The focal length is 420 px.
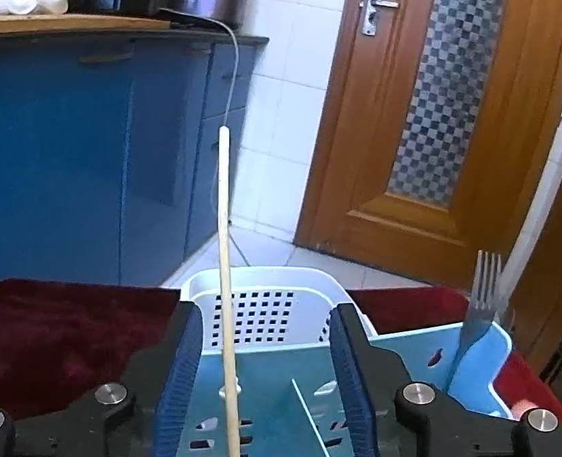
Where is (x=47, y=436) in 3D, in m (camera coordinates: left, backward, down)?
(0.044, -0.064, 0.040)

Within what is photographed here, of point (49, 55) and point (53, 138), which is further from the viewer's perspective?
point (53, 138)

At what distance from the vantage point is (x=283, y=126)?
1.568 metres

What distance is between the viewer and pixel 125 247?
101.1 cm

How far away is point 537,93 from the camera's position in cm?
123.9

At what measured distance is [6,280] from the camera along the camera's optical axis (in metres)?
0.373

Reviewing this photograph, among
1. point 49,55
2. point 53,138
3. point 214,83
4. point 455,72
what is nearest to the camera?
point 49,55

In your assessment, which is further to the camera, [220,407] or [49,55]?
[49,55]

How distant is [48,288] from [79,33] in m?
0.467

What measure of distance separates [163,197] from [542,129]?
1320 mm

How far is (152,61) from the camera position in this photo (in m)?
0.856

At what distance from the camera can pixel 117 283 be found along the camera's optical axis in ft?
3.364

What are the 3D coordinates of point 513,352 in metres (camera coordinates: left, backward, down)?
(-0.273, -0.424, 0.148)

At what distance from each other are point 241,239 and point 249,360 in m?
1.522

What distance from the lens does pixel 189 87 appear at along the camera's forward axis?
3.515 feet

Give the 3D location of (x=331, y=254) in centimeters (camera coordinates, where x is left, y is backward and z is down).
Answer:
(-20.3, -169.3, 10.5)

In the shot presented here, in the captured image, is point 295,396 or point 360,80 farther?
point 360,80

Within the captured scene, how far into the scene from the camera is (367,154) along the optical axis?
1495mm

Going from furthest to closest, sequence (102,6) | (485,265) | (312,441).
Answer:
(102,6) > (485,265) > (312,441)

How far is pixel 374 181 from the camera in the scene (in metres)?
1.528

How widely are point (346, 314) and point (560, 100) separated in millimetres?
1563

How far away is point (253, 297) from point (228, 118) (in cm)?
117.2

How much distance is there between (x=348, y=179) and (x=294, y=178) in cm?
21.9
